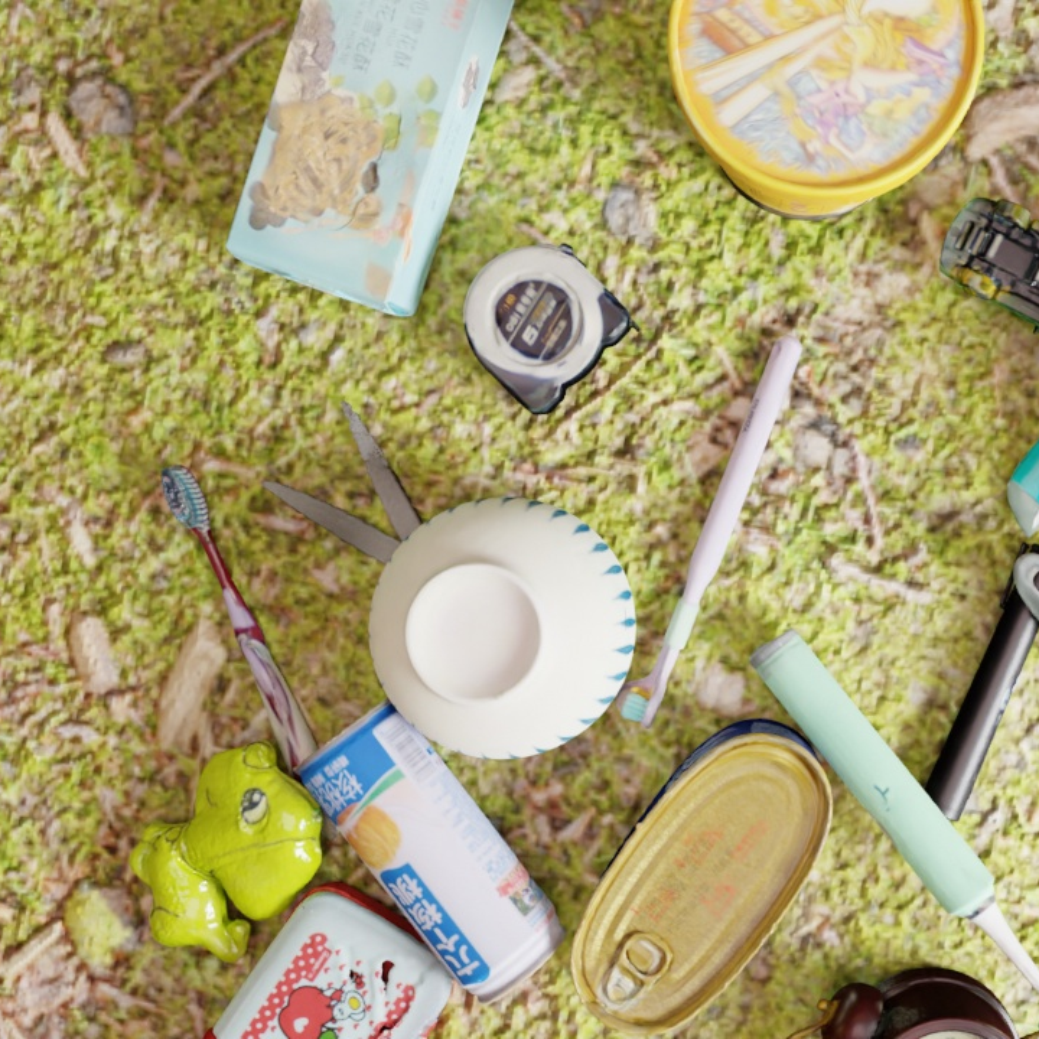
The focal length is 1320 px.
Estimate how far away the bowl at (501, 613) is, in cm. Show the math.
Edges: (369, 628), (636, 628)
True size across the view ≈ 11.4 cm
Size in pixels = 636 − 369 = 267 px
Depth = focal length × true size ÷ size in pixels = 1320 × 11.4 ÷ 267 = 56.4 cm
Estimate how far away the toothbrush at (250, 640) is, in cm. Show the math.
Edges: (169, 467), (307, 761)
True size across the view ≈ 14.9 cm
Size in pixels = √((307 − 169)² + (761 − 467)²) = 325 px
Depth = focal length × true size ÷ size in pixels = 1320 × 14.9 ÷ 325 = 60.5 cm
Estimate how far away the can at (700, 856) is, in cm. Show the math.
Edges: (801, 736), (602, 1022)
True size across the view ≈ 15.5 cm
Size in pixels = √((801 − 602)² + (1022 − 736)²) = 348 px
Depth = focal length × true size ÷ size in pixels = 1320 × 15.5 ÷ 348 = 58.8 cm
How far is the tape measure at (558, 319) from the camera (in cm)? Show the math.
Edges: (484, 266), (589, 373)
True size across the view ≈ 6.7 cm
Size in pixels = √((589 − 484)² + (373 − 266)²) = 150 px
Depth = focal length × true size ÷ size in pixels = 1320 × 6.7 ÷ 150 = 59.0 cm
